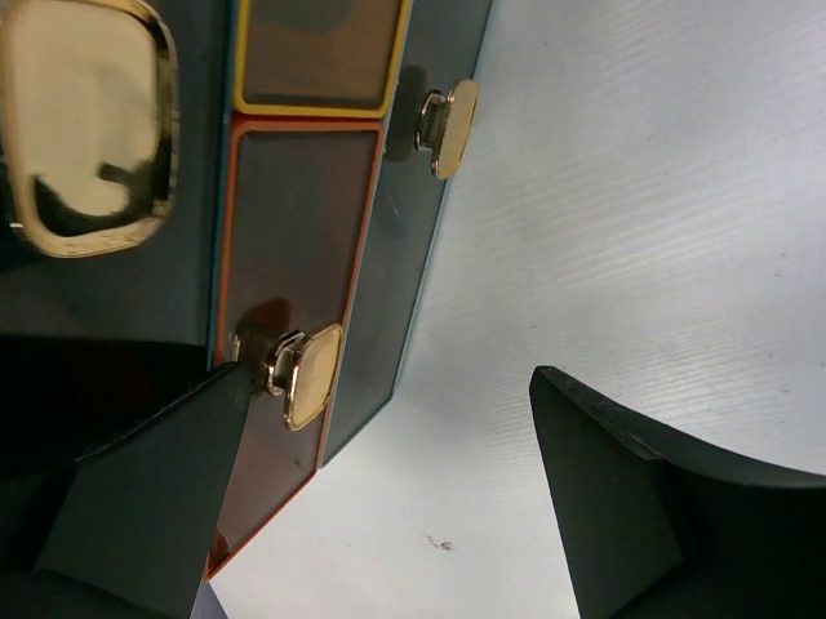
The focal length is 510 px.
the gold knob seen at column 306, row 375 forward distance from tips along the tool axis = 0.8 cm.
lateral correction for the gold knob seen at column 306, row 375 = Left.
